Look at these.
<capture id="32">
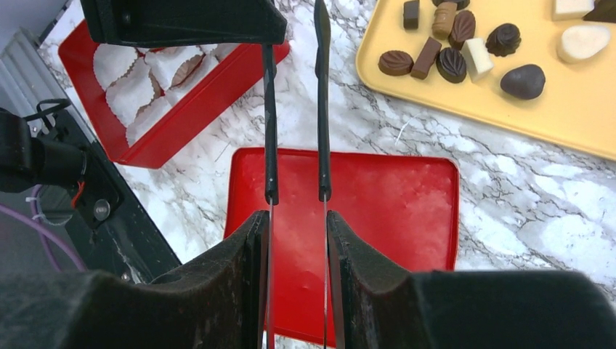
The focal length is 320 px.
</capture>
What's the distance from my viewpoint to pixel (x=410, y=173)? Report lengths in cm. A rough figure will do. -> 32 cm
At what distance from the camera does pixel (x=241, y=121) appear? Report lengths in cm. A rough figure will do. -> 39 cm
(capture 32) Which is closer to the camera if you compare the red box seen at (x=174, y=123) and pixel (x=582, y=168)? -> pixel (x=582, y=168)
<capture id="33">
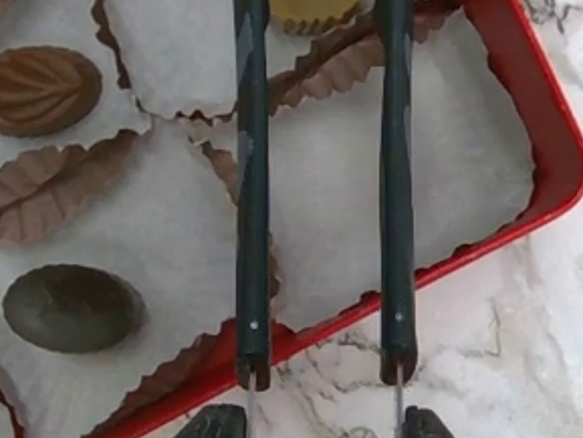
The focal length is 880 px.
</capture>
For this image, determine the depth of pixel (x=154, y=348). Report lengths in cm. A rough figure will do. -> 25 cm
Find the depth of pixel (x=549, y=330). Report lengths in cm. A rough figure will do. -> 26 cm
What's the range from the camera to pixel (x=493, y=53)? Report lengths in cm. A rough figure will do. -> 24 cm
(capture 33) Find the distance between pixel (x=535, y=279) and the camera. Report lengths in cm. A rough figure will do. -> 26 cm
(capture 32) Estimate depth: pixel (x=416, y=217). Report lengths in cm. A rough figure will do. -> 31 cm
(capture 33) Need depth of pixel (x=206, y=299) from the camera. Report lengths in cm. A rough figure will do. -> 25 cm
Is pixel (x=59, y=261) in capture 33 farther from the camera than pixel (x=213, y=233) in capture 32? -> no
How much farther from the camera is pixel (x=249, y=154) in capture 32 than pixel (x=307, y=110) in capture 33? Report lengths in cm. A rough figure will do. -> 13 cm
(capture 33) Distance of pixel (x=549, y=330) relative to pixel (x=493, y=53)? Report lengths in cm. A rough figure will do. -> 8 cm
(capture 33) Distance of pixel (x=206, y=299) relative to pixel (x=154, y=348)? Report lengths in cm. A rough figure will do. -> 2 cm
